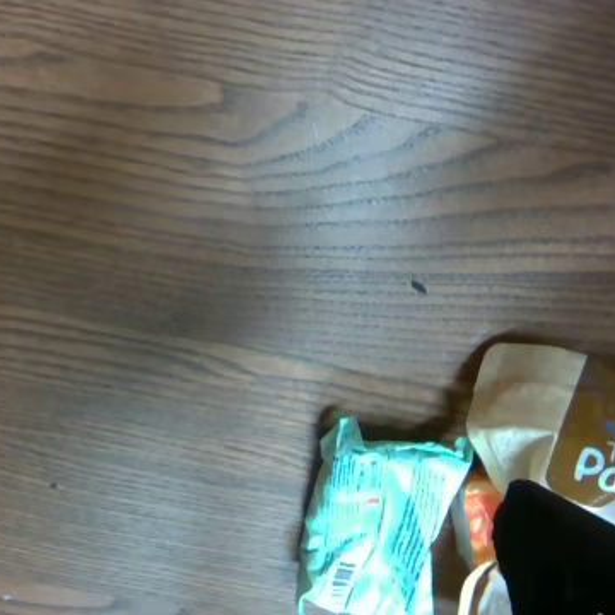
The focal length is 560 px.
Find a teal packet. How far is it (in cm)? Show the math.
Pixel: (388, 484)
Endpoints: (309, 512), (436, 536)
Apparent size = √((436 − 309)² + (536 − 512)²) = 129 px
Physical size ≈ 6.3 cm
Distance = focal length × physical size / apparent size = 560 × 6.3 / 129 = 27.3 cm
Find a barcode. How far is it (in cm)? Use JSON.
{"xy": [344, 578], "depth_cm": 28.6}
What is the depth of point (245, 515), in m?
0.30
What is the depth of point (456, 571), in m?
0.30
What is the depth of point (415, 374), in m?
0.28
